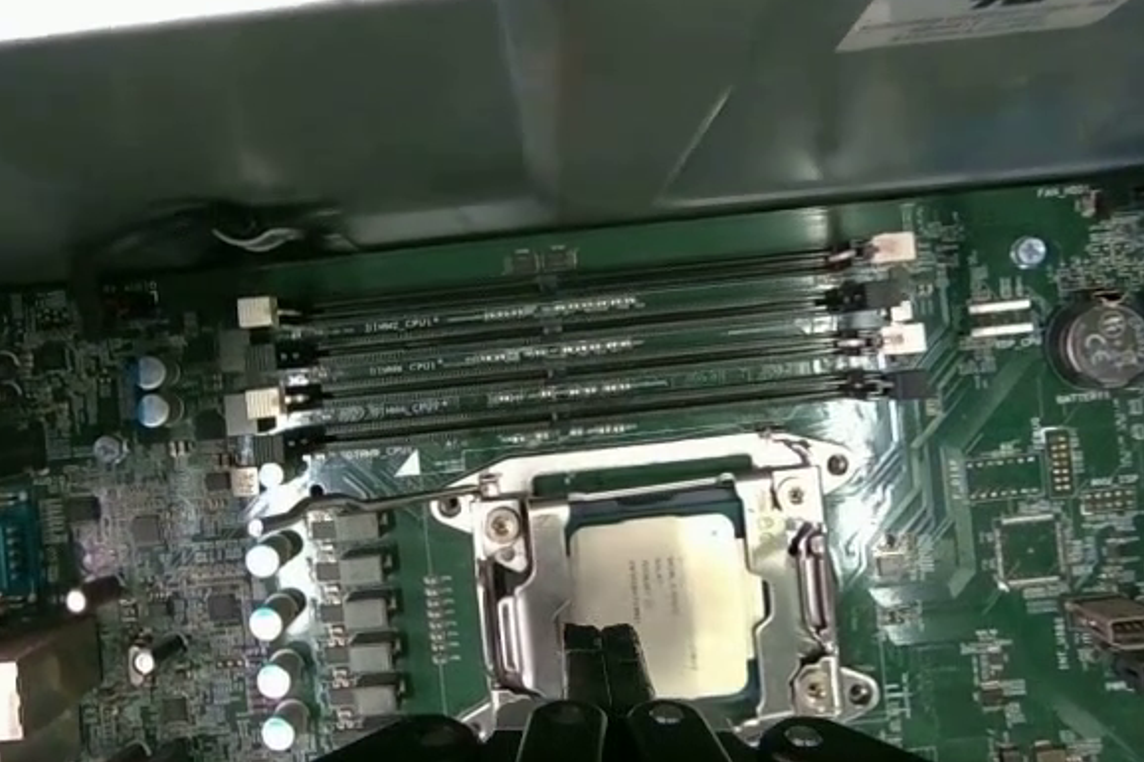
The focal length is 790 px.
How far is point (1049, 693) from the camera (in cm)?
18.9
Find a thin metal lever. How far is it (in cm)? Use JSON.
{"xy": [388, 501], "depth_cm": 18.9}
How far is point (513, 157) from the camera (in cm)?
12.7
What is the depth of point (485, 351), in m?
0.189
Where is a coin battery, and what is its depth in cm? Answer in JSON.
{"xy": [1103, 341], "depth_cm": 18.4}
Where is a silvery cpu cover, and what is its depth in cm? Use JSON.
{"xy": [545, 586], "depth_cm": 18.3}
